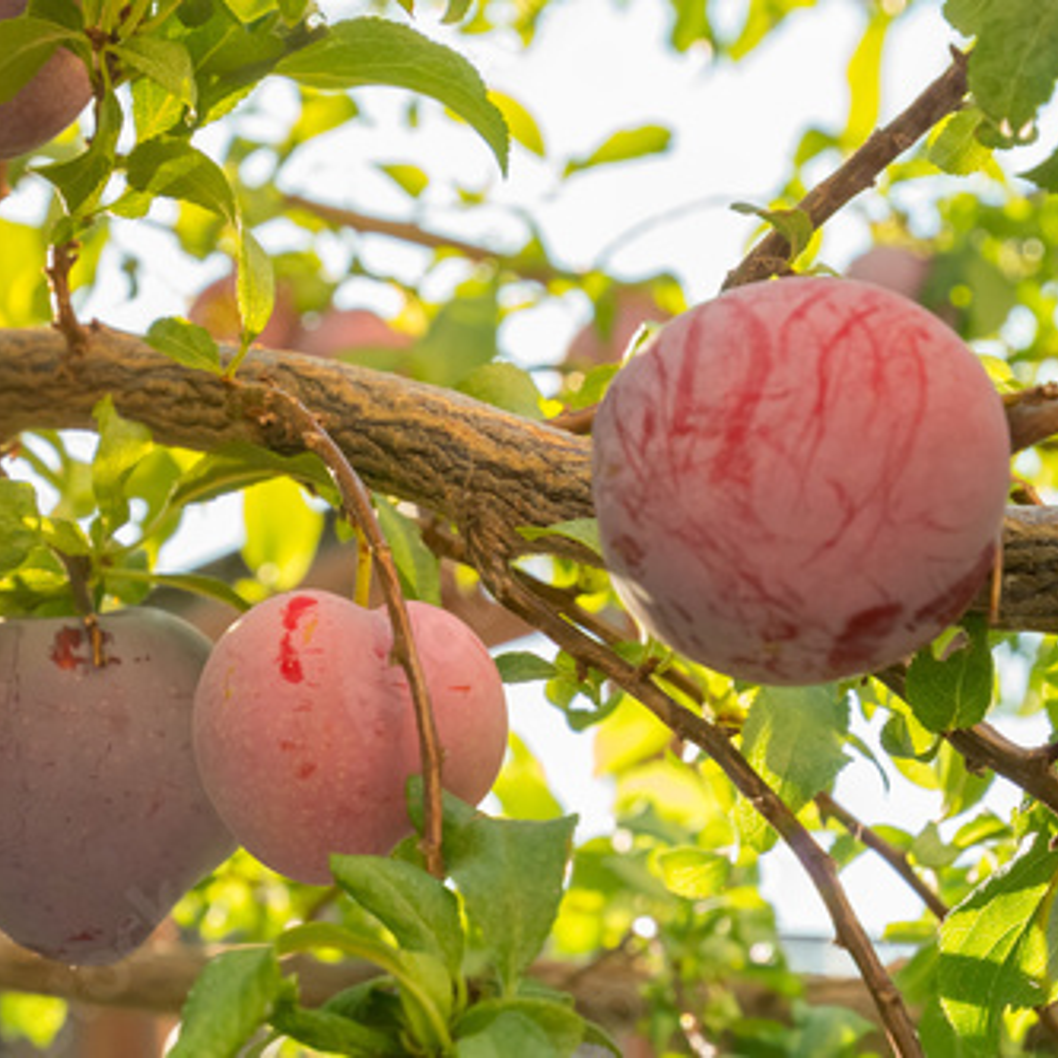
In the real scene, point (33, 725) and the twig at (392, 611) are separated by 8.3 centimeters, point to point.
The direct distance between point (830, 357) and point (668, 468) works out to 1.9 centimeters.
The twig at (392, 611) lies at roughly 26.2 centimeters from the camera.
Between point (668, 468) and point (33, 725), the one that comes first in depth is point (668, 468).
